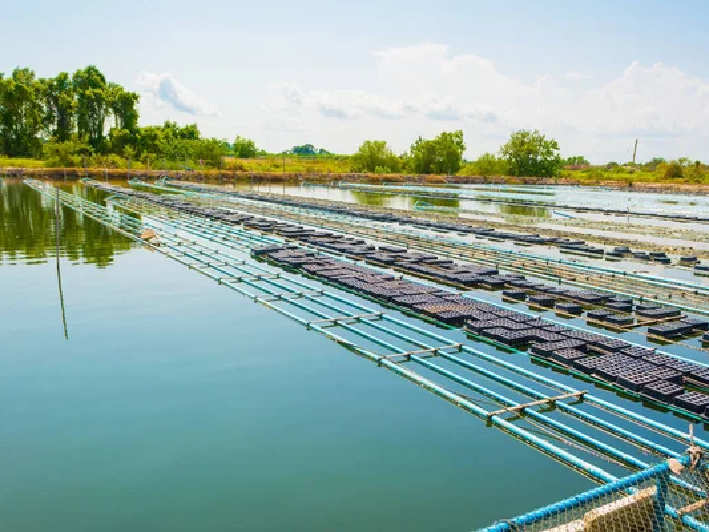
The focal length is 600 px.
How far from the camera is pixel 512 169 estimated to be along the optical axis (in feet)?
208

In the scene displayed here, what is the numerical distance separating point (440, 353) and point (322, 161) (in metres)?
61.7

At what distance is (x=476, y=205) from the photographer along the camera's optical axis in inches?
1224

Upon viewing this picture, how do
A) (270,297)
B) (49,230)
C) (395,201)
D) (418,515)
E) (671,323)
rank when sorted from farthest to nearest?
(395,201), (49,230), (270,297), (671,323), (418,515)

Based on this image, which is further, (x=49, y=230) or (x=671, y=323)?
(x=49, y=230)

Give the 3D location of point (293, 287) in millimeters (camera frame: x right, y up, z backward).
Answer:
(-1090, -391, -10694)

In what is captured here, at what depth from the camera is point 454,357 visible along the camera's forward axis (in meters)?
7.16

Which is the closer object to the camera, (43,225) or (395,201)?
(43,225)

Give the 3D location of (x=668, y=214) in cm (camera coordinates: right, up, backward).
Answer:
(1315, 215, -2461)

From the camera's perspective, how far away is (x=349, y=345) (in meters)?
7.71

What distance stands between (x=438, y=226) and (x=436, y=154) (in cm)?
4556

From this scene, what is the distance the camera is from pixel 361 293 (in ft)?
33.6

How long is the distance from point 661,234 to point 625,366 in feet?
48.8

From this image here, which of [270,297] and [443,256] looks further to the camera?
[443,256]

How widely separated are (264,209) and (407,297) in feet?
52.3

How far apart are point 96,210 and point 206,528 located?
21.3m

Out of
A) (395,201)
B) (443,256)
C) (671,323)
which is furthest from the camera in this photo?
(395,201)

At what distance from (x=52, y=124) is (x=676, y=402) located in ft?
202

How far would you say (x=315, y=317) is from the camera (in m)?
9.06

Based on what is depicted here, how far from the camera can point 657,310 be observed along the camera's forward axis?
8.87 metres

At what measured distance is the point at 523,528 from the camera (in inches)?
130

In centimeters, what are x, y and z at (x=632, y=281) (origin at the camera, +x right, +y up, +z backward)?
(534, -29, -1131)

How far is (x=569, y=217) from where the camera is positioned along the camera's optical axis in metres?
24.2
